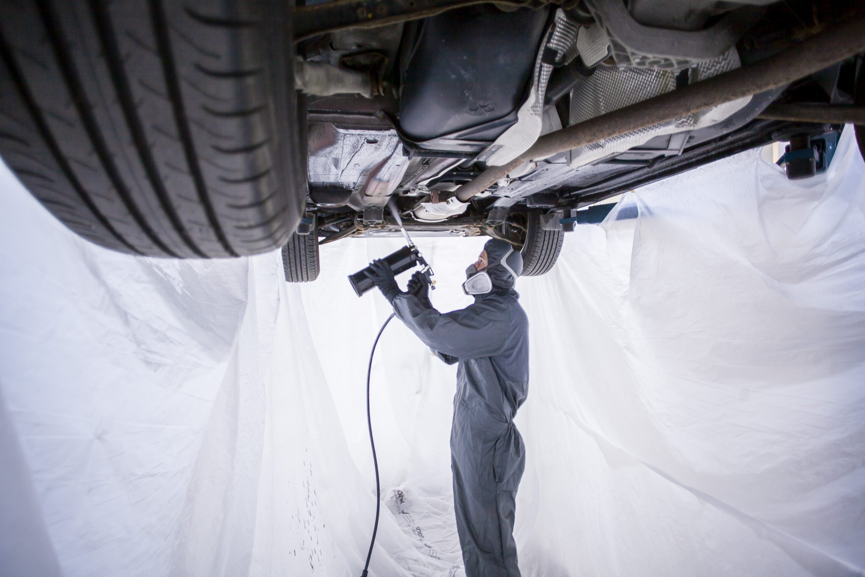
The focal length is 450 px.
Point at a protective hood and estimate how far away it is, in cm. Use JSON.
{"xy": [502, 265], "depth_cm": 235.8}
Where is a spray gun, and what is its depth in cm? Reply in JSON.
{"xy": [394, 260], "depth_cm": 223.3}
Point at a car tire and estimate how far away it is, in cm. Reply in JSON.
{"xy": [540, 247], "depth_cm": 230.9}
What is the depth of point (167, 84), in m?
0.705
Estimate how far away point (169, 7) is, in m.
0.670
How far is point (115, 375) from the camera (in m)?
1.052
